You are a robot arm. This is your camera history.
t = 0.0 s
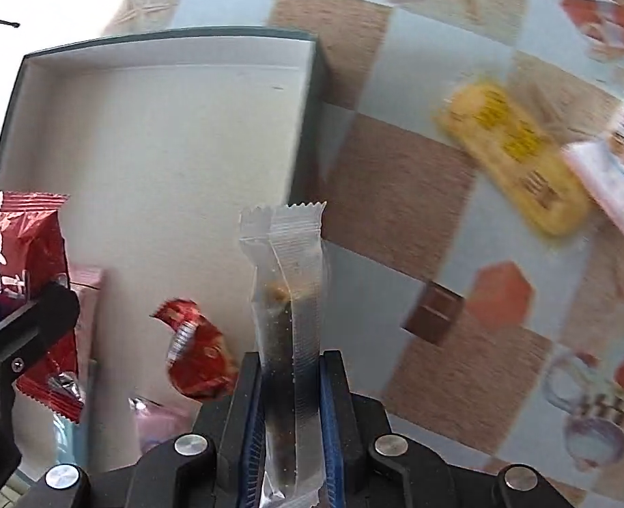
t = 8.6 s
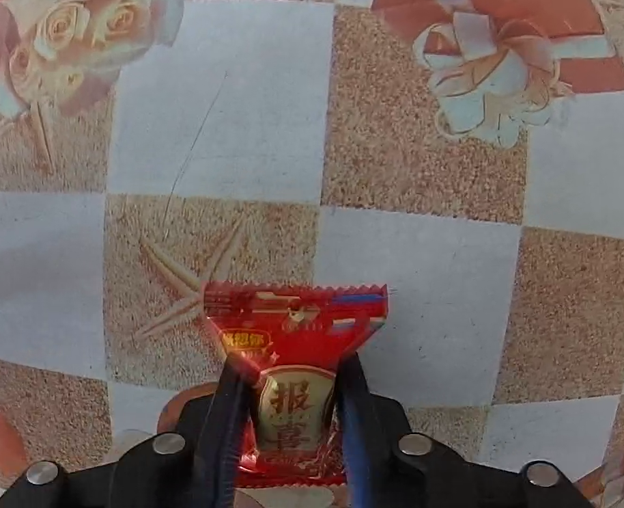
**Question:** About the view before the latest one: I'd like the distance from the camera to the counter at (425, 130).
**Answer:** 0.201 m

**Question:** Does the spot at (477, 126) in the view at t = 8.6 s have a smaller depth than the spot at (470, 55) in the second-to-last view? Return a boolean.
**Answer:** True

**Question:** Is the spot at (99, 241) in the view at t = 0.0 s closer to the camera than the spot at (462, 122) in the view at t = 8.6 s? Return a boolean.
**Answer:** False

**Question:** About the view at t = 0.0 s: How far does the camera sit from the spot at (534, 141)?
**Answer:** 0.177 m

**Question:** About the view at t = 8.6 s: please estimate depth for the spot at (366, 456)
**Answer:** 0.077 m

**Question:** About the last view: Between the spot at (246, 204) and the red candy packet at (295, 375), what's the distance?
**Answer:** 0.073 m

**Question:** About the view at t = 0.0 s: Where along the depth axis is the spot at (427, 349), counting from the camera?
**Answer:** 0.200 m

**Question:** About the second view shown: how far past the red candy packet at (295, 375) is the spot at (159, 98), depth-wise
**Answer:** 0.046 m

